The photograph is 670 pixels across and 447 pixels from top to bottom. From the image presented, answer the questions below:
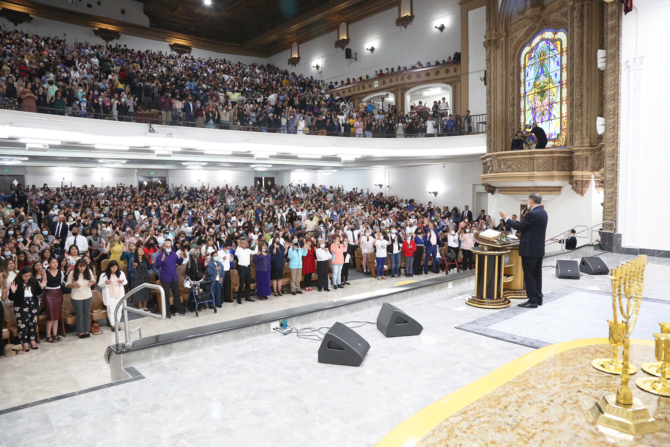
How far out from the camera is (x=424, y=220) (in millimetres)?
12648

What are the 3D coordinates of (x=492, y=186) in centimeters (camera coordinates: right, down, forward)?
(619, -145, 1644)

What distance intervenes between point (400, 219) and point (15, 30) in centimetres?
1697

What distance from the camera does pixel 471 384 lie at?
3.15m

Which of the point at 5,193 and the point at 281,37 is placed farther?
the point at 281,37

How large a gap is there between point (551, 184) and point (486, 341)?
1063 centimetres

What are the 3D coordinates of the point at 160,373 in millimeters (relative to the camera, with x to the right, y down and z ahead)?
(-1645, 1419, 3953)

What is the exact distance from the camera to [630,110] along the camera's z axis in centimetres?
1010

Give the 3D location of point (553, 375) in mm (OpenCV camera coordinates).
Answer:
(1549, 1079, 2975)

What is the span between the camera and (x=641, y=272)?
260cm

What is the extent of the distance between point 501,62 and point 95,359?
16.3 meters

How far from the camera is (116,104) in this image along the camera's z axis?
40.8 ft

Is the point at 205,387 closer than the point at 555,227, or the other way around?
the point at 205,387

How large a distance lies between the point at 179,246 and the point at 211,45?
2239 centimetres

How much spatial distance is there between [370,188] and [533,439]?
22.6 meters

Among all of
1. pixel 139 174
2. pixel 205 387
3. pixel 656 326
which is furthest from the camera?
pixel 139 174

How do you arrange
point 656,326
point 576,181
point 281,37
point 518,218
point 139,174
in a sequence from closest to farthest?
point 656,326
point 576,181
point 518,218
point 139,174
point 281,37

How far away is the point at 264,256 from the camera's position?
355 inches

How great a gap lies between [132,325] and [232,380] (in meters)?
4.62

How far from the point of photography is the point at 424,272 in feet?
39.6

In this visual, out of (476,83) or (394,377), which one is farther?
(476,83)

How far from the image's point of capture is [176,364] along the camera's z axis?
418 centimetres

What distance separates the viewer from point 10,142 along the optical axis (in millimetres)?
11750
